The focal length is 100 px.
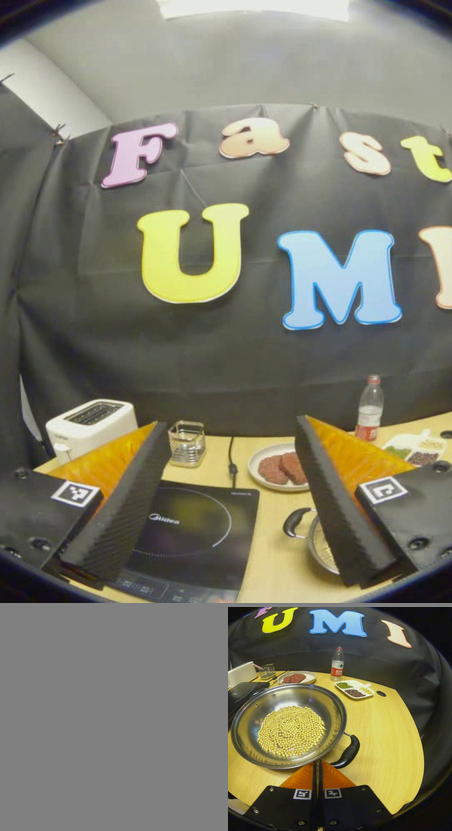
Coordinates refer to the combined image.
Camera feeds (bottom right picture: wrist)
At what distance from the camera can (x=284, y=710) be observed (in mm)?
258

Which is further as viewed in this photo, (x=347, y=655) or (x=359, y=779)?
(x=347, y=655)

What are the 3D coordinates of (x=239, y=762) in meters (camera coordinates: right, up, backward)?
(-0.231, -0.125, -0.123)

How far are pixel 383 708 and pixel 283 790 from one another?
0.416 m

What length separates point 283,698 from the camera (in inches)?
10.41

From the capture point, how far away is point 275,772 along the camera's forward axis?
0.146m

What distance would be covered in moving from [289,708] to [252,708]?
0.377ft

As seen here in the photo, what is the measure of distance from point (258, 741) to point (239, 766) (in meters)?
0.100

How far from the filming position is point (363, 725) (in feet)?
0.968

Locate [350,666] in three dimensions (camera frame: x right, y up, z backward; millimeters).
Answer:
(87, 357, -535)

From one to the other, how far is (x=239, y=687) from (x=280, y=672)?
342 millimetres

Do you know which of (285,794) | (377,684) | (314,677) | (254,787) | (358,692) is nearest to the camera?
(285,794)

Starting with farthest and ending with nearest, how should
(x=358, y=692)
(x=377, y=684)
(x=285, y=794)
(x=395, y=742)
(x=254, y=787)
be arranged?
(x=377, y=684) → (x=358, y=692) → (x=395, y=742) → (x=254, y=787) → (x=285, y=794)

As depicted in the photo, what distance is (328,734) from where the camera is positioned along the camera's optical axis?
8.46 inches

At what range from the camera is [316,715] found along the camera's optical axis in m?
0.264

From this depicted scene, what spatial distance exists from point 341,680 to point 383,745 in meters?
0.429

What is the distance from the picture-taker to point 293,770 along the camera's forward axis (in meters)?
0.160

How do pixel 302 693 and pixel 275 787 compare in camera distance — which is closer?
pixel 275 787

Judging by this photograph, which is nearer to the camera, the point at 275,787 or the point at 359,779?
the point at 275,787

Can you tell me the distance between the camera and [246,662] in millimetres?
451

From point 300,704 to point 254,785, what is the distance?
0.926 ft

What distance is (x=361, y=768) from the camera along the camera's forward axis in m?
0.195

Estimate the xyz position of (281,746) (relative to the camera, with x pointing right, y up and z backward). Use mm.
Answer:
(-124, -71, -183)
